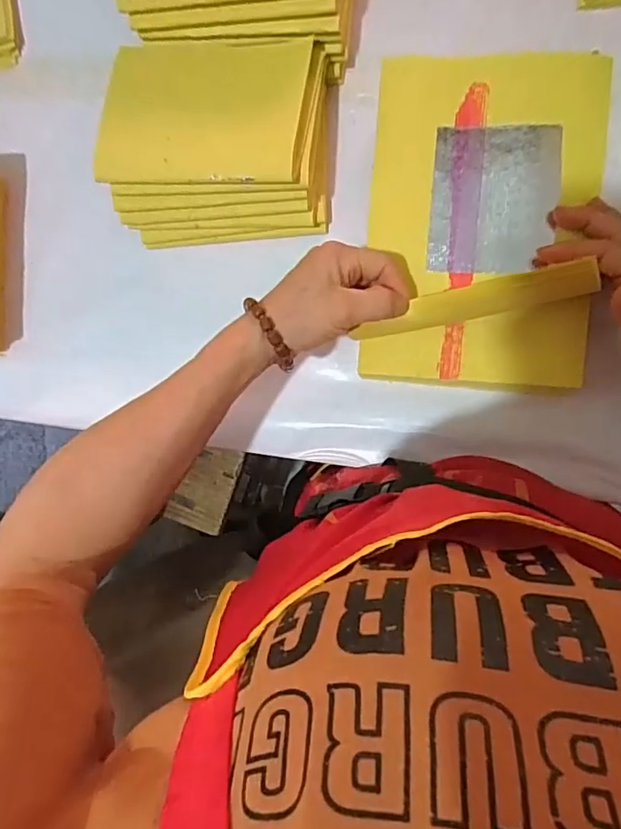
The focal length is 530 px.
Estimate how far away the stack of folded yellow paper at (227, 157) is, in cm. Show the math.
Opposite edges: (95, 144), (331, 144)
Actual size ≈ 18.5 cm
Size in pixels = 331 - 95 = 236 px
Depth = focal length * actual size / size in pixels = 530 * 18.5 / 236 = 41.5 cm
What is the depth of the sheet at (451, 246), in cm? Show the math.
Opposite edges: (490, 55), (488, 386)
Actual size ≈ 22.4 cm
Size in pixels = sqrt((490 - 488)^2 + (386 - 55)^2) = 331 px
Depth = focal length * actual size / size in pixels = 530 * 22.4 / 331 = 35.9 cm
